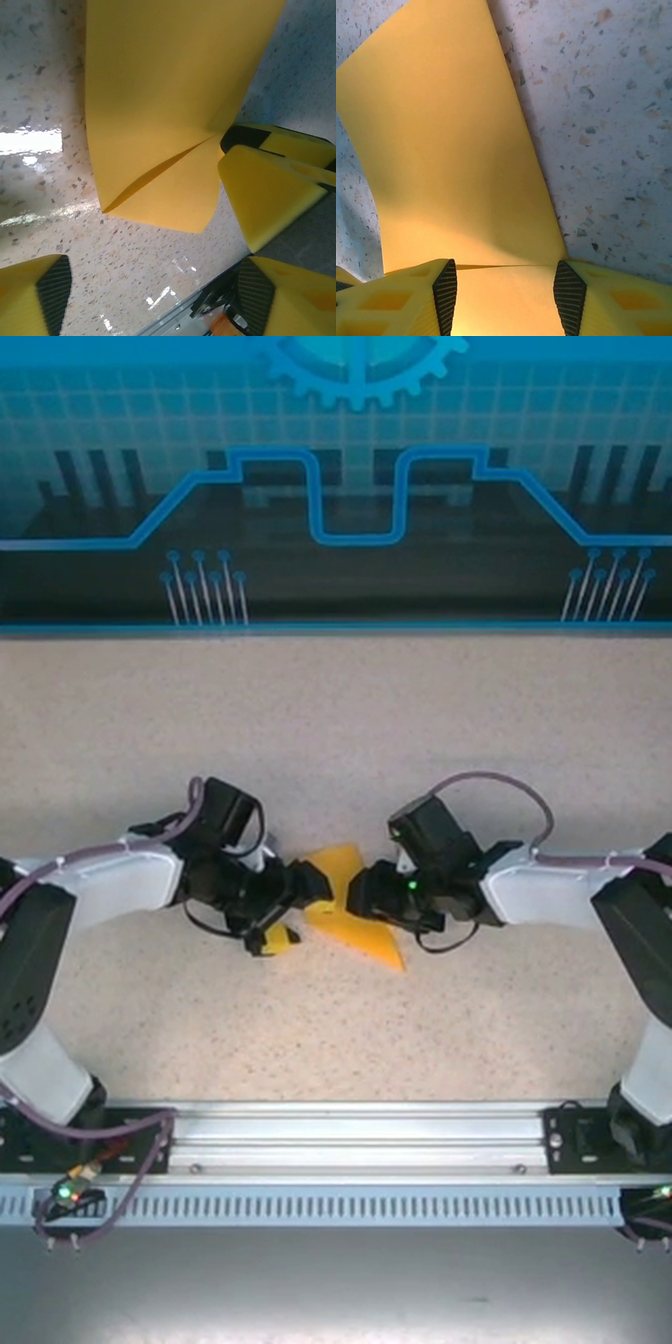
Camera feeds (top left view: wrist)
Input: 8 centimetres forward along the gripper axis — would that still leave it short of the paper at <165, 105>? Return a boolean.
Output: False
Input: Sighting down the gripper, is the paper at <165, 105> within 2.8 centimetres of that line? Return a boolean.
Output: False
